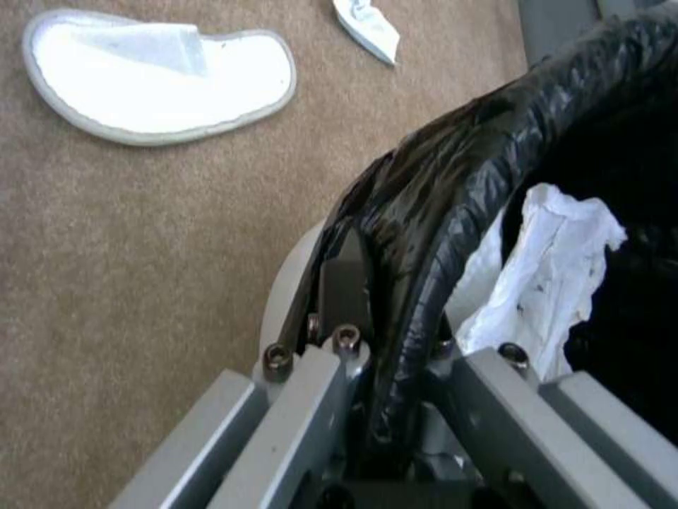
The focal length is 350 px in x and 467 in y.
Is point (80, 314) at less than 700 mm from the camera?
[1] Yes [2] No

1

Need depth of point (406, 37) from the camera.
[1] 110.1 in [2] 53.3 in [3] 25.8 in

3

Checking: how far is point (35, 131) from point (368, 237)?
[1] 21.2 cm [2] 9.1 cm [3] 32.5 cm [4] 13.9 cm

3

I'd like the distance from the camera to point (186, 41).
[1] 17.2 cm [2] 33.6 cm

2

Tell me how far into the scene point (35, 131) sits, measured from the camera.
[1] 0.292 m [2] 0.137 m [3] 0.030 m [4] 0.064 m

1

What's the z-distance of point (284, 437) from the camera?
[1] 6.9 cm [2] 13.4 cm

1

